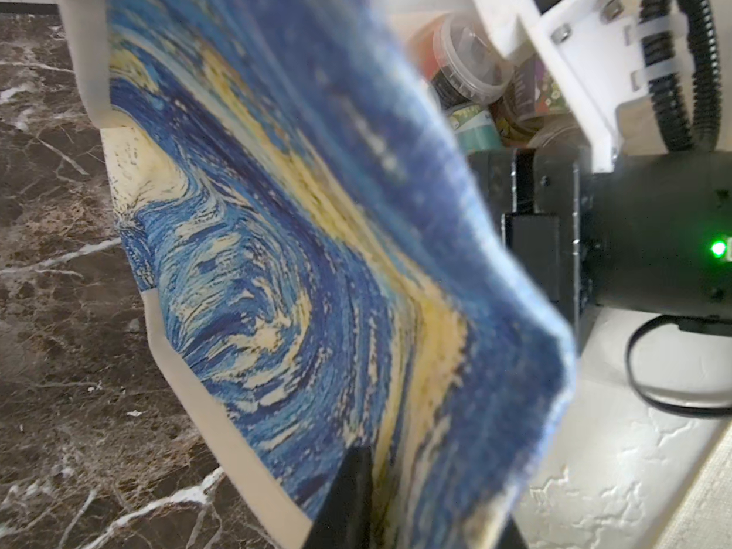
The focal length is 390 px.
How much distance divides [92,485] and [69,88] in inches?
10.62

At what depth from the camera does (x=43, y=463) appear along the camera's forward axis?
0.242 m

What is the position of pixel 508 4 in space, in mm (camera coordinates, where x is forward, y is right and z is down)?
(123, 49, -86)

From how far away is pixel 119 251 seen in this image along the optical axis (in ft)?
0.940

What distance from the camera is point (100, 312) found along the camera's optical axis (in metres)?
0.272

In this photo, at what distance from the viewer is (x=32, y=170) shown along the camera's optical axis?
297 mm

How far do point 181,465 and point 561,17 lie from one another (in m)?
0.280

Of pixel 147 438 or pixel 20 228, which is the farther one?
pixel 20 228

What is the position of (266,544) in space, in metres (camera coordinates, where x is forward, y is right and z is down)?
(0.242, -0.054, 0.141)

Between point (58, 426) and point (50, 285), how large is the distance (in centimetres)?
8.2

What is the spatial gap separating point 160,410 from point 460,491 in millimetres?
238

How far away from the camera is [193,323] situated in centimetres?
22.0

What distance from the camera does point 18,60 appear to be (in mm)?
327

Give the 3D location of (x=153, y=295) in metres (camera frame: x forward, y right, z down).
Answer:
(0.259, -0.127, 0.010)

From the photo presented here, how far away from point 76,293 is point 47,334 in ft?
0.084

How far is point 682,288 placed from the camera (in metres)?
0.116

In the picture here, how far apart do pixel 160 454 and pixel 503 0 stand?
27.6 centimetres

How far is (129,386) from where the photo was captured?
260 mm

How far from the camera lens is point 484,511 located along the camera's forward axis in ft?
0.210
